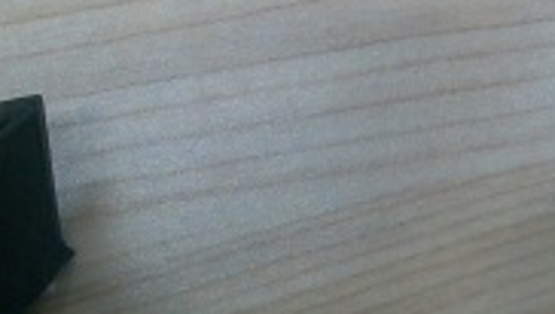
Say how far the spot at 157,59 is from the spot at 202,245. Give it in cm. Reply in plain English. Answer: From the spot at 157,59 to the spot at 202,245 it is 3.2 centimeters.
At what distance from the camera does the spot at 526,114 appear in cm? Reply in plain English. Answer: Measured from the camera, the spot at 526,114 is 10.3 centimeters away.
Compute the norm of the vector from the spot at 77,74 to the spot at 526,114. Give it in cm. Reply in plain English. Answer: A string stretched from the spot at 77,74 to the spot at 526,114 would measure 7.3 centimeters.
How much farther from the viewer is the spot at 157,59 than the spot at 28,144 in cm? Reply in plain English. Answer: Compared with the spot at 28,144, the spot at 157,59 is farther from the lens by 2.9 centimeters.
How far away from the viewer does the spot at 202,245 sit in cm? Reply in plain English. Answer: The photo places the spot at 202,245 at a depth of 10.0 centimeters.
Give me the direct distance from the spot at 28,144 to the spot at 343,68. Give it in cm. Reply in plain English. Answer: The estimated distance from the spot at 343,68 to the spot at 28,144 is 5.0 centimeters.
